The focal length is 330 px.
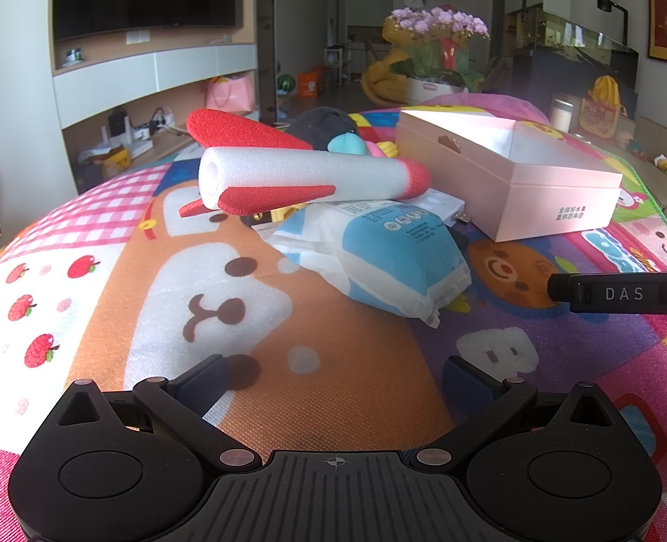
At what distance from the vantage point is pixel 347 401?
140 mm

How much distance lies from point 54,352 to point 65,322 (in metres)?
0.027

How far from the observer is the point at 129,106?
4.400 feet

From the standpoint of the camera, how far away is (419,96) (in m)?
1.143

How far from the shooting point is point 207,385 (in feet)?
0.362

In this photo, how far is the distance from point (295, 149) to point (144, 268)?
14.3 cm

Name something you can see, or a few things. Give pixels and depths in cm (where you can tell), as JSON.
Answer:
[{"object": "blue packet", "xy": [397, 257], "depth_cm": 15.3}, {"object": "black bar", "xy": [624, 294]}, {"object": "foam rocket", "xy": [298, 175], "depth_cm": 15.6}]

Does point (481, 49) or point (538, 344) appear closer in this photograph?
point (538, 344)

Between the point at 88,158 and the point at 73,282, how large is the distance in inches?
49.43

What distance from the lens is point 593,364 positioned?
0.480ft

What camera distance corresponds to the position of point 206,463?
0.190 ft

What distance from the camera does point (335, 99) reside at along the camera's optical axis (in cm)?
357.8

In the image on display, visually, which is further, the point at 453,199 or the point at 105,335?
the point at 453,199

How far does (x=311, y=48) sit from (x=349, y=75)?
948 mm

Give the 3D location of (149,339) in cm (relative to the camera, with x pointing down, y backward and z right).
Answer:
(3.8, -16.4, -10.3)

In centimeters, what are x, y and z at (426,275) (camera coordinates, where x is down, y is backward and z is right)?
(0.2, -14.9, 4.3)

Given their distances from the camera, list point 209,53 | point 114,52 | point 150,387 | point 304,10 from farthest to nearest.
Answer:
point 304,10, point 209,53, point 114,52, point 150,387

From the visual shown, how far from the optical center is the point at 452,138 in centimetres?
26.7
